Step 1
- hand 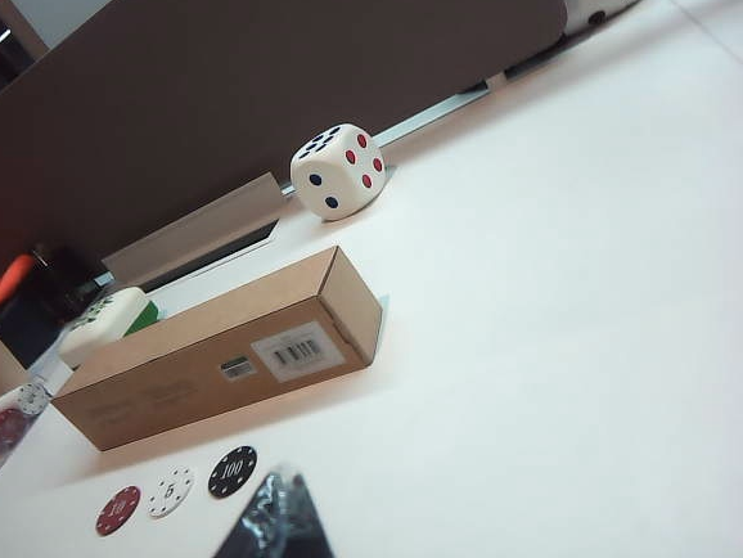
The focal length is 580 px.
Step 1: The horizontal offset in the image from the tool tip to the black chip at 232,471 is 0.067 m left.
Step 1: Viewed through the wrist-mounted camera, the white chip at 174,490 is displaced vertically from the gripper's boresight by 0.281 m down.
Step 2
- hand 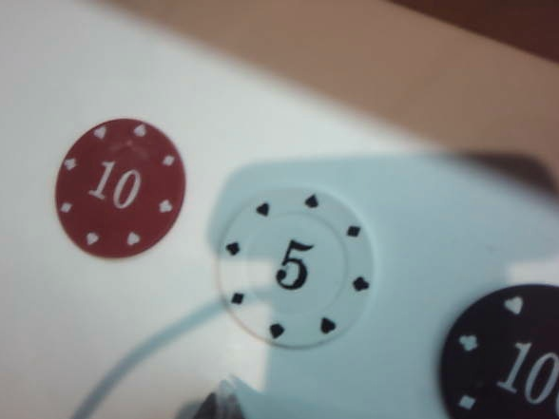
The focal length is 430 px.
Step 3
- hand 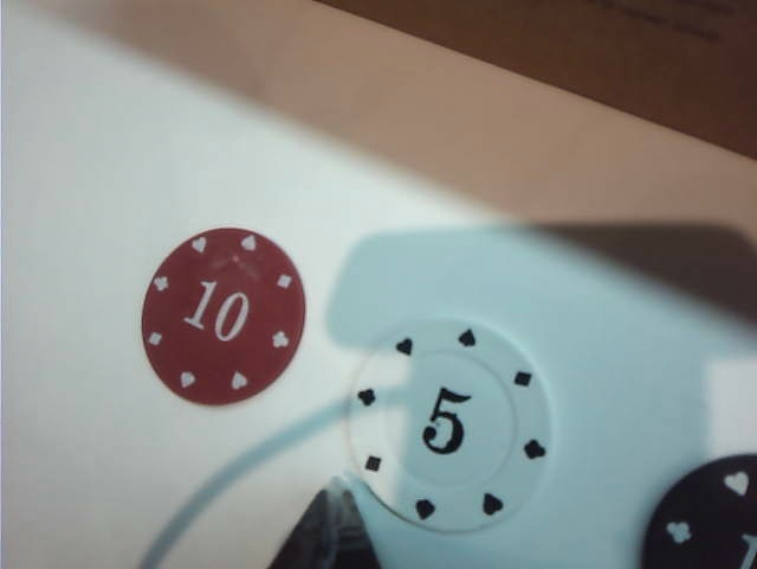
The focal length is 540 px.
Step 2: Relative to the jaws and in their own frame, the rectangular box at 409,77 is 0.044 m right, 0.057 m up and 0.048 m forward.
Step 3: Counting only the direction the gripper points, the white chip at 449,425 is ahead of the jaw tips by 0.012 m.
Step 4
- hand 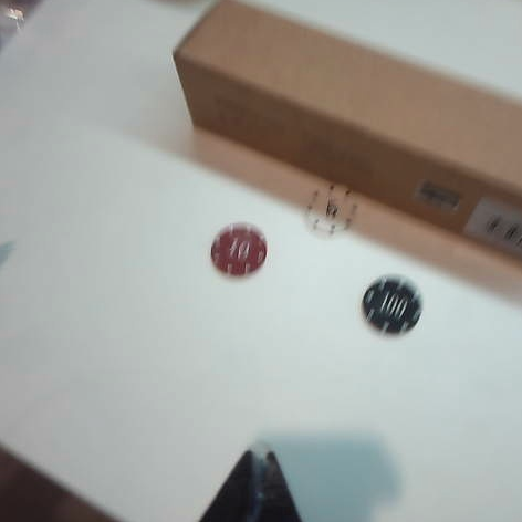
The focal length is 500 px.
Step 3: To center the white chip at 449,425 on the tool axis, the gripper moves 0.021 m right and 0.004 m up.
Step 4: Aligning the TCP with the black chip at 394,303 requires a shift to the right.
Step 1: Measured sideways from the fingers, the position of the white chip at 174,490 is 0.112 m left.
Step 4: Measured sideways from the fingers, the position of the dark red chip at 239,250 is 0.042 m left.
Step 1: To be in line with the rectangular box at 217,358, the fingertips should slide 0.086 m left.
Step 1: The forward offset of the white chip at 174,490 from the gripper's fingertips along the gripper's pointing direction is 0.200 m.
